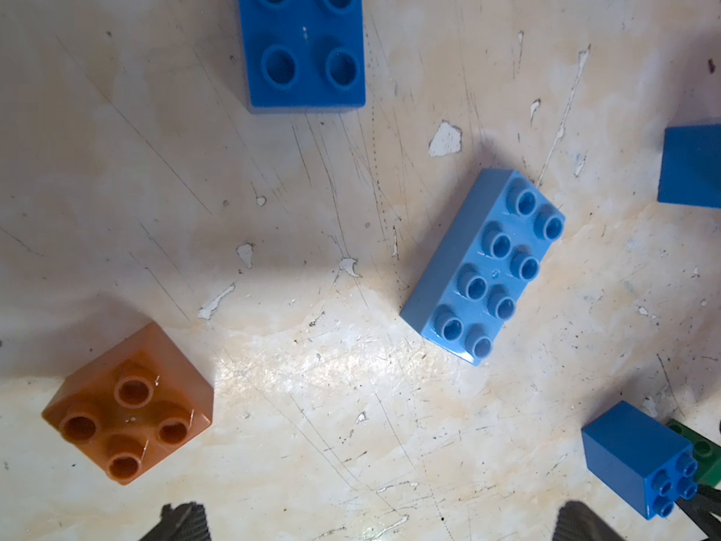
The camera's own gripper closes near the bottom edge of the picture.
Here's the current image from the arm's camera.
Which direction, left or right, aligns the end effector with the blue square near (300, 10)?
Left, judging by the image.
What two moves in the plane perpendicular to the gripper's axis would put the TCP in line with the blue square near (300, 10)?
Move the gripper 0.019 metres to the left and 0.106 metres up.
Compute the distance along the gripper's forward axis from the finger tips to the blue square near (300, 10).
0.055 metres from the fingertips.
